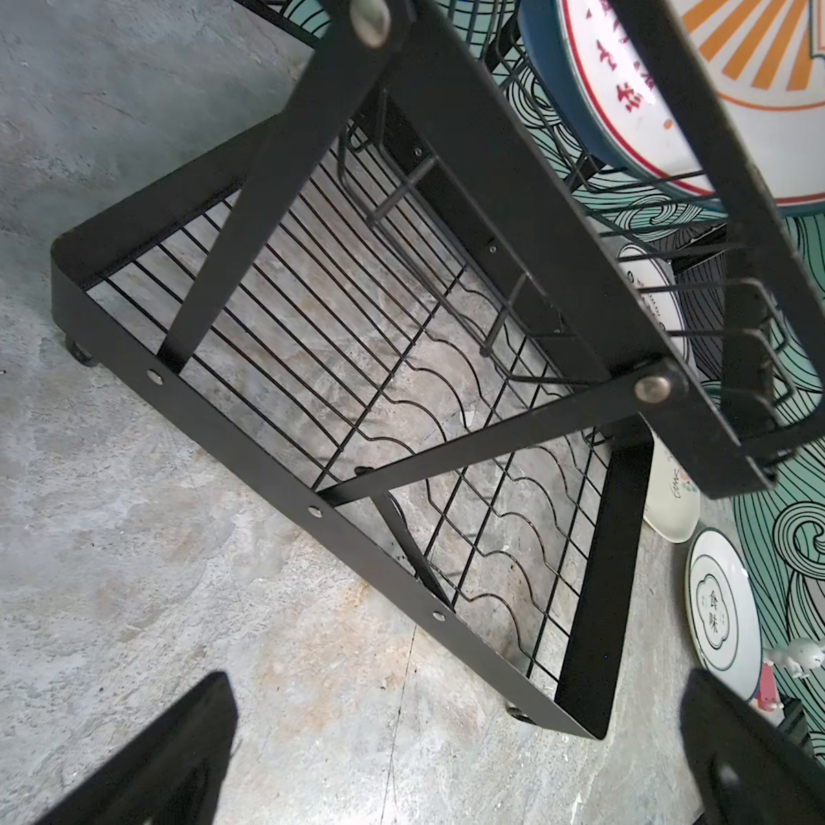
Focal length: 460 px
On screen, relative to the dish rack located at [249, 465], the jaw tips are lower.
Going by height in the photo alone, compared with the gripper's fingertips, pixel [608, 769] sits lower.
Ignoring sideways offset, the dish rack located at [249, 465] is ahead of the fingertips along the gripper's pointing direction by 6 inches.
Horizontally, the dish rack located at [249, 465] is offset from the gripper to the left.
